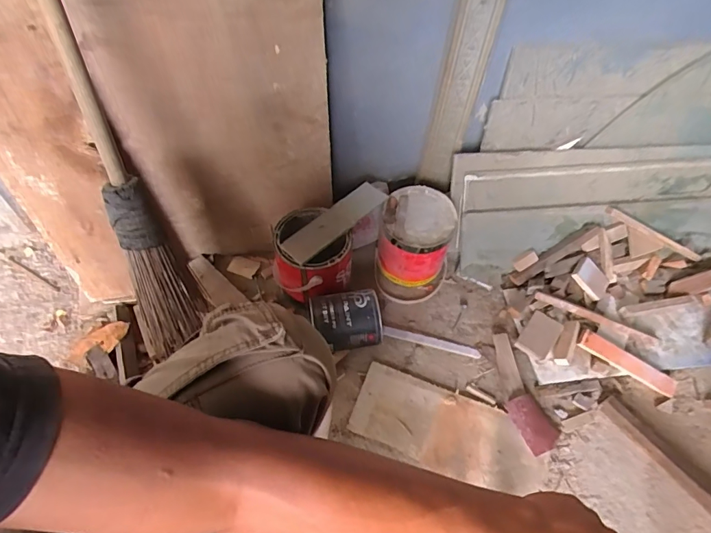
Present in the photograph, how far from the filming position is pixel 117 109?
716 mm

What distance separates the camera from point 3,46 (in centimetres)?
59.0

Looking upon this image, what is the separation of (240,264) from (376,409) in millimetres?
437

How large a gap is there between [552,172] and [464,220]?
0.210 m

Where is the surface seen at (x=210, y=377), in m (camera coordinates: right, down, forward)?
(-0.107, 0.082, 0.322)

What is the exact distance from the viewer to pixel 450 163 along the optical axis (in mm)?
926

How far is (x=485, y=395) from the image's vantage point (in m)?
0.819

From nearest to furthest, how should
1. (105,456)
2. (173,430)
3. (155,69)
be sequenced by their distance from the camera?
(105,456) < (173,430) < (155,69)

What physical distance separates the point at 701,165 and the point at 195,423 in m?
1.147

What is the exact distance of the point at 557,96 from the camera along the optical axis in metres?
0.860

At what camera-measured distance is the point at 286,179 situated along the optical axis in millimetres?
863

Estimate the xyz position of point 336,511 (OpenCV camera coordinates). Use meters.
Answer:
(-0.012, 0.159, 0.284)

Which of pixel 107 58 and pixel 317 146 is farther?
pixel 317 146

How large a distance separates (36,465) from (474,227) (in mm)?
849

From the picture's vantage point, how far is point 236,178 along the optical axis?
83.9cm

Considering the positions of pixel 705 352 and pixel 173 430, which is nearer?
pixel 173 430

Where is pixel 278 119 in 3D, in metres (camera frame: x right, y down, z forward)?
(-0.137, -0.260, 0.772)

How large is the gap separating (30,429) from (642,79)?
106.0 centimetres

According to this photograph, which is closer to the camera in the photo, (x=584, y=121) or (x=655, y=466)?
(x=655, y=466)

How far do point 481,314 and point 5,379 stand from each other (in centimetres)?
83.8

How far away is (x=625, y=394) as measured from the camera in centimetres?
82.2

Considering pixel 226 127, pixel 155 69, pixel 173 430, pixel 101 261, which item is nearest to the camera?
pixel 173 430

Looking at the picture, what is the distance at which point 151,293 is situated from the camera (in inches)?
29.37
